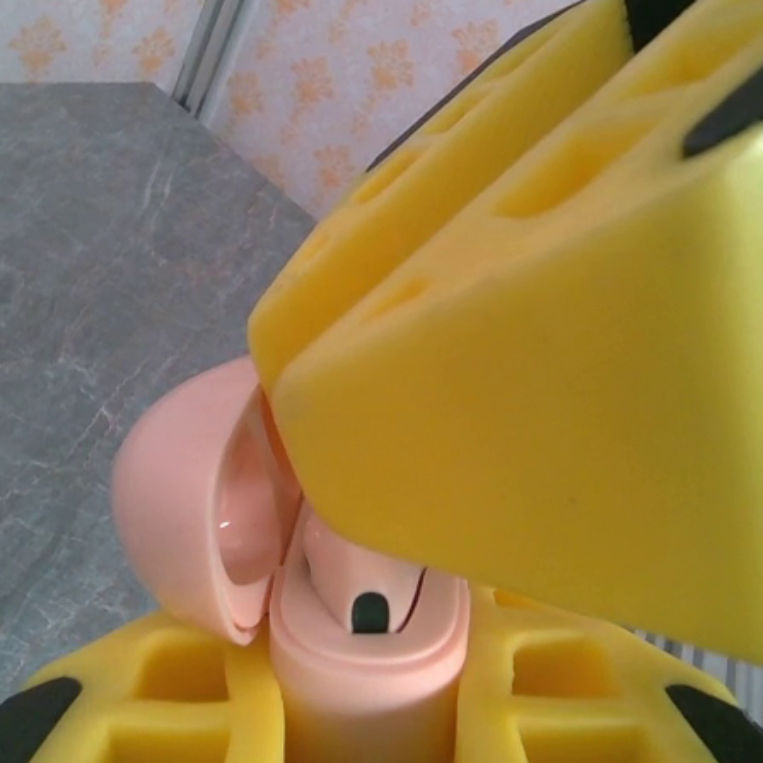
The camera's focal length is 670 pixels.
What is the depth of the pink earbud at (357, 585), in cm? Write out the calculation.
Real size ≈ 1.2 cm
Endpoints: (305, 559), (410, 612)
Apparent size = sqrt((410 - 305)^2 + (612 - 559)^2) = 118 px
Depth = focal length * real size / apparent size = 670 * 1.2 / 118 = 6.8 cm
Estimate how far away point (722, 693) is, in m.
0.060
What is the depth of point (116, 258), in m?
0.508
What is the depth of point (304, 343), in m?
0.074
